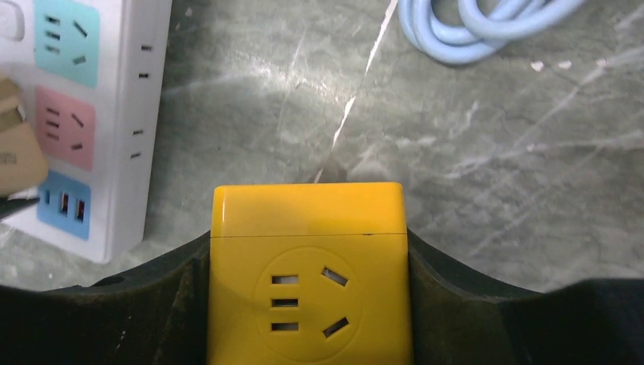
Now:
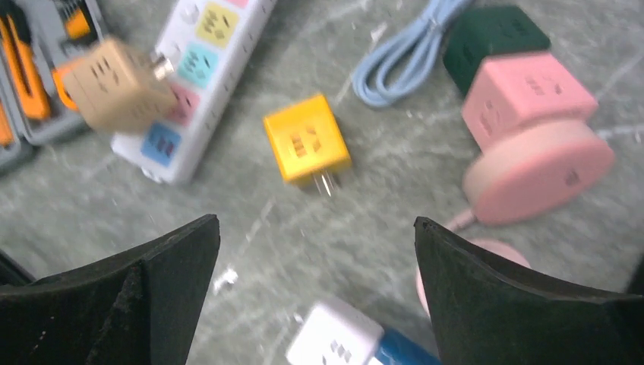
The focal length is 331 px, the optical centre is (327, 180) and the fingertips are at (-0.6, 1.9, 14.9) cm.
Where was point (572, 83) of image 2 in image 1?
out of view
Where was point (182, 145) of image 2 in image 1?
[96, 202]
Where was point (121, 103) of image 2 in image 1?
out of view
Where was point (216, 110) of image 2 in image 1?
[136, 126]
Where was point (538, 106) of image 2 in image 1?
out of view
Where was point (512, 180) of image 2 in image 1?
out of view
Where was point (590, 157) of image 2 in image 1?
out of view
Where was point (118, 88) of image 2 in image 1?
out of view
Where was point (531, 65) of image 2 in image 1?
out of view
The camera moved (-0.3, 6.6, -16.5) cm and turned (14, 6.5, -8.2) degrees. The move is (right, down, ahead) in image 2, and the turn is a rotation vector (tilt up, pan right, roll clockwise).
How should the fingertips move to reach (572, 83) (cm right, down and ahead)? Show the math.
Same point in image 1: out of view, so can't triangulate
Depth by eye: about 23.1 cm
Right of the camera: about 17.3 cm
Down from the camera: about -6.9 cm
Offset = (right, down, depth) - fingertips = (17.3, -6.9, 23.1) - (-0.6, 1.9, 14.9) = (17.9, -8.8, 8.2) cm
Between the fingers? no
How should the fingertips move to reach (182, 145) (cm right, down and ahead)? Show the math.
Same point in image 1: (96, 202)
Lens distortion: small
Without the rotation = (96, 202) rotated by (-14, -6.5, 8.2) degrees = (18, 251)
Disparity in x = 18 - 182 = -164 px
Pixels from centre = 18 - 327 = -309 px
Depth = (focal length * move right - pixels from centre * move ahead) / disparity = (331 * (-0.3) - (-309) * (-16.5)) / (-164) = (-99.3 - 5098.5) / (-164) = -5197.8 / (-164) = 31.7 cm
Right of the camera = (x - centre x) * depth / focal length = (182 - 327) * 31.7 / 331 = -13.9 cm
Down from the camera = (y - centre y) * depth / focal length = (145 - 180) * 31.7 / 331 = -3.4 cm
Offset = (right, down, depth) - fingertips = (-13.9, -3.4, 31.7) - (-0.6, 1.9, 14.9) = (-13.3, -5.3, 16.8) cm
Between the fingers? no
